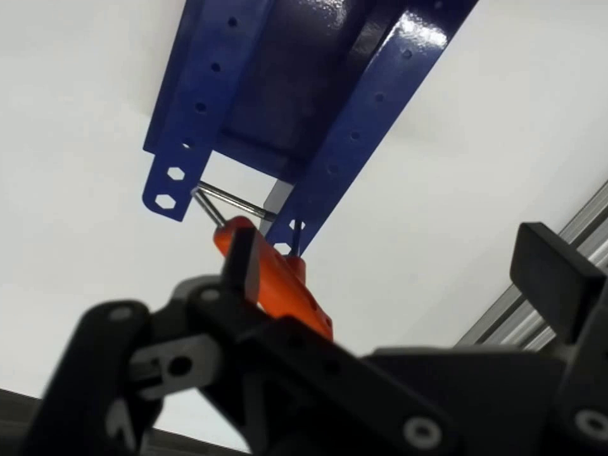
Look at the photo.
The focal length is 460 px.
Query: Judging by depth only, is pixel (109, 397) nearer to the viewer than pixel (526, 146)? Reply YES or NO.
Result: YES
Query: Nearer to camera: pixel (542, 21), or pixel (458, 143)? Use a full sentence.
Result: In the comparison between pixel (542, 21) and pixel (458, 143), the closer to the camera is pixel (542, 21).
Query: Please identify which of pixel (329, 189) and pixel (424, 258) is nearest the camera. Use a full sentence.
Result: Between pixel (329, 189) and pixel (424, 258), the one closer to the camera is pixel (329, 189).
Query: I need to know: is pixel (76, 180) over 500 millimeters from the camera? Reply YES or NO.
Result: NO
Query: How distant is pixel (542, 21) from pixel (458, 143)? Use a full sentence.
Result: Going straight from pixel (458, 143) to pixel (542, 21) covers 91 millimeters.
